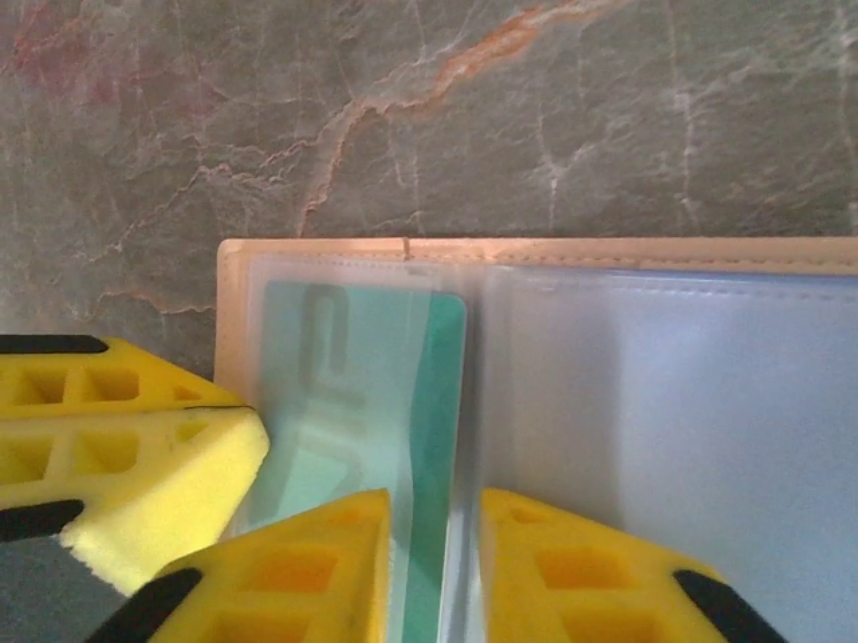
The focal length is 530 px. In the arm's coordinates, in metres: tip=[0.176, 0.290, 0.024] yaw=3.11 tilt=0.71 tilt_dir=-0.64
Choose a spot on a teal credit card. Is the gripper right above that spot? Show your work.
Teal credit card: pixel (358, 385)
Going straight down, the gripper lands at: (449, 506)
Gap right in the picture ≈ -0.023 m
Gap up in the picture ≈ 0.019 m
Picture right, in the arm's axes = (cos(yaw), sin(yaw)) = (cos(3.11), sin(3.11)) = (-1.000, 0.032)
Picture up, in the arm's axes = (-sin(yaw), cos(yaw)) = (-0.032, -1.000)
Move = gap right · picture right + gap up · picture up = -0.023 · (-1.000, 0.032) + 0.019 · (-0.032, -1.000) = (0.022, -0.020) m
Target = tip + move = (0.176, 0.290) + (0.022, -0.020) = (0.198, 0.270) m
Length of the move = √(0.022² + (-0.020)²) = 0.030 m
Lined up (within 0.02 m)? 0.030 ≥ 0.02, so no
